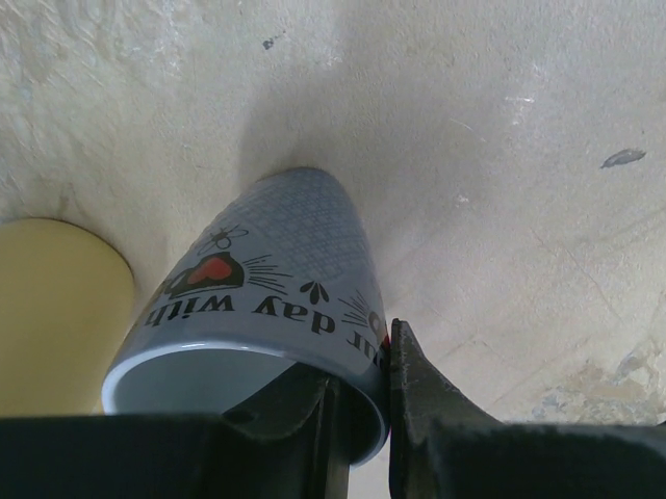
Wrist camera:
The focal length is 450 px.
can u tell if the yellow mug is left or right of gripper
Left
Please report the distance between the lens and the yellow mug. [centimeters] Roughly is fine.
15 cm
